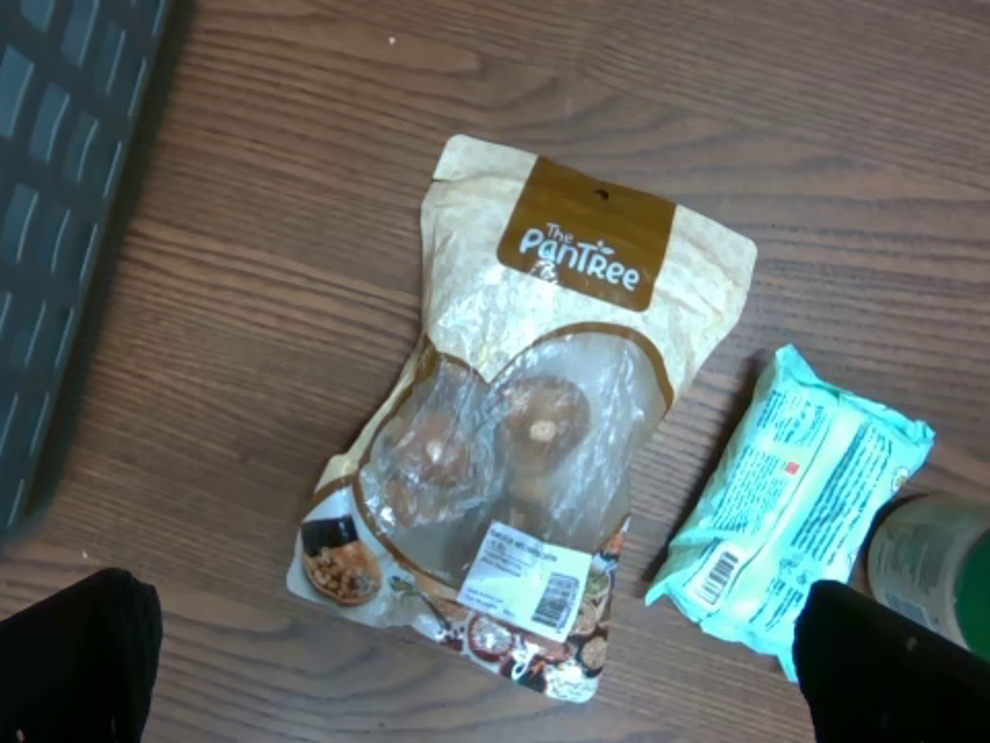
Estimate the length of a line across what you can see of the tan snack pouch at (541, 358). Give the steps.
True size ≈ 21.8 cm
Edges: (434, 640), (609, 183)
Size in pixels = sqrt((609 - 434)^2 + (640 - 183)^2) = 489 px
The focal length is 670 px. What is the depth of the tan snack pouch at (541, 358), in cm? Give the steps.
Distance from the camera = focal length * true size / size in pixels = 670 * 21.8 / 489 = 29.9 cm
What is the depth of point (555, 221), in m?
0.295
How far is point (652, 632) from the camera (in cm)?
30.9
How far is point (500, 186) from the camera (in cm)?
30.4
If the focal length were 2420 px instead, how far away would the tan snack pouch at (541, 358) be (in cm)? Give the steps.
Distance from the camera = focal length * true size / size in pixels = 2420 * 21.8 / 489 = 107.9 cm
